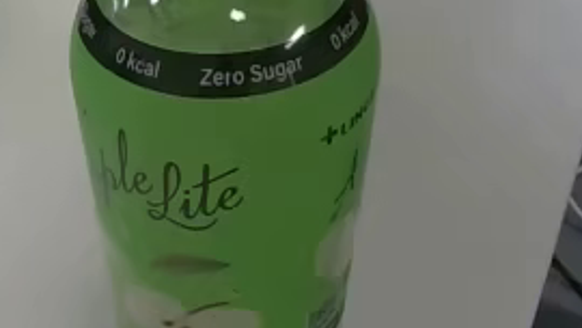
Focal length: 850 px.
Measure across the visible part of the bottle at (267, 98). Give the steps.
Real size ~ 5.9 cm
Edge pixels: (82, 133), (376, 78)
Size in pixels = sqrt((376 - 82)**2 + (133 - 78)**2) = 299 px
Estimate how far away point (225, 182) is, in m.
0.158
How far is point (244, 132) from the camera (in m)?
0.151
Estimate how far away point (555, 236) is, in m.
0.337
